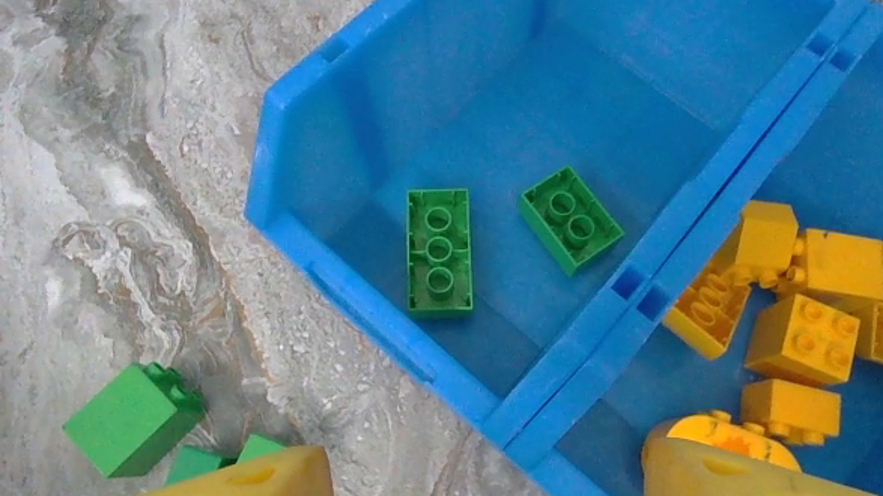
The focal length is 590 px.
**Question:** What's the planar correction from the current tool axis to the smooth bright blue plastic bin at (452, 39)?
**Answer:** The gripper should go 1.6 cm to the left and 4.2 cm up.

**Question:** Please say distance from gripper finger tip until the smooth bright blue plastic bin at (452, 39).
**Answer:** My estimate: 23.9 cm.

